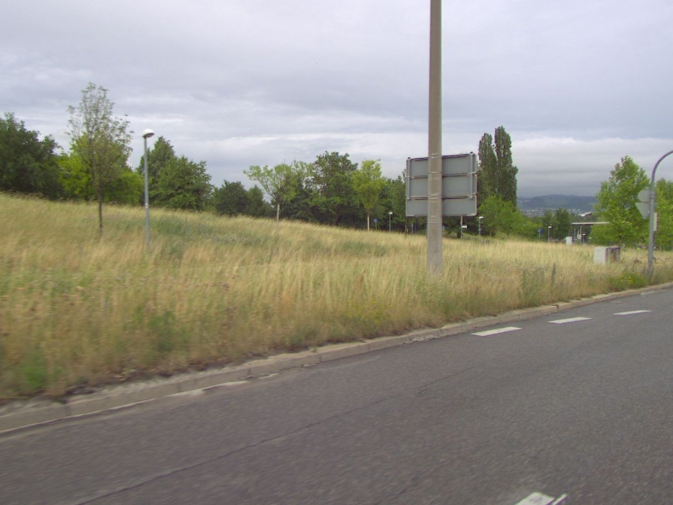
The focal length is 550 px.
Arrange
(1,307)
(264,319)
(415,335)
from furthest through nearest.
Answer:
(415,335) > (264,319) > (1,307)

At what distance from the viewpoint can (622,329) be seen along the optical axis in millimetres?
11343

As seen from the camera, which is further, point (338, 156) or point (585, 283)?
point (338, 156)

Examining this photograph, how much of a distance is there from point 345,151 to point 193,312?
236 ft

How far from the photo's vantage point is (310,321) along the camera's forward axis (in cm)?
810

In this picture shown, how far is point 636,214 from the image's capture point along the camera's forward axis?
46420 mm

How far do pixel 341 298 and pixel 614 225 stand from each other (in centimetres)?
4130

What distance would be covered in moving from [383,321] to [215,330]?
122 inches

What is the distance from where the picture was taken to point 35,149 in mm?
50470

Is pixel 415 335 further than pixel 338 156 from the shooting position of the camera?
No

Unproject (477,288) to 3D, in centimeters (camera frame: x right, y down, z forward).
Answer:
(291, 72, 1215)

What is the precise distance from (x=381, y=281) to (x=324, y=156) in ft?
228

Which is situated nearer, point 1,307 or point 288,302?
point 1,307

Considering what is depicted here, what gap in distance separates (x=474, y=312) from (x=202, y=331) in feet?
22.2

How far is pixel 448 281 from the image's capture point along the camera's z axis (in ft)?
45.5

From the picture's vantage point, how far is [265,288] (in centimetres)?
920

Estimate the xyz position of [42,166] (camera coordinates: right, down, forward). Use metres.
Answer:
(-29.21, -8.27, 51.11)

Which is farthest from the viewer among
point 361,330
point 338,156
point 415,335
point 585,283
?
point 338,156

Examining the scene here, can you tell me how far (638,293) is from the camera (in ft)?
67.2

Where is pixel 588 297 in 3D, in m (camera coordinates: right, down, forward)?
(6.89, 1.21, 16.53)

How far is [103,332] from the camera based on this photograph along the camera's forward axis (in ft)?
19.1

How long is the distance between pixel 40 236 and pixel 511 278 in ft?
46.1

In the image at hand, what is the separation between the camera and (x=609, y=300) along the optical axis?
55.8 ft
